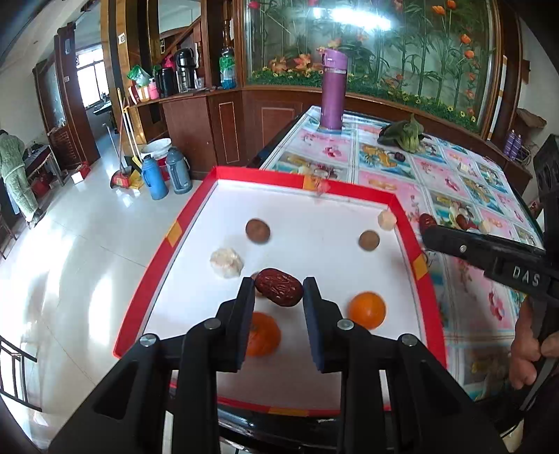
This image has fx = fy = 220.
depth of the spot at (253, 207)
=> About 27.0 cm.
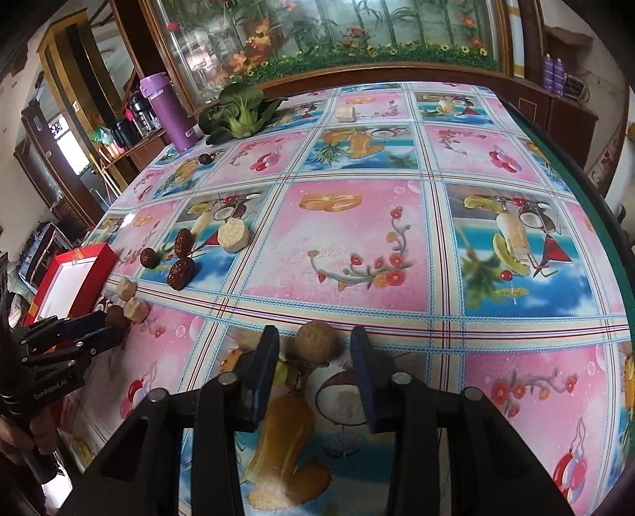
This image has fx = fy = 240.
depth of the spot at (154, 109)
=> About 38.2 cm.
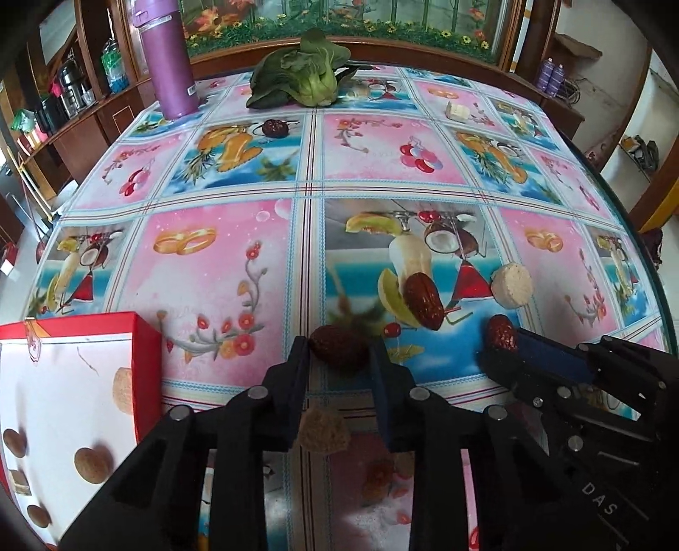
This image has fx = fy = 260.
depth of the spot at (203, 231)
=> About 16.5 cm.
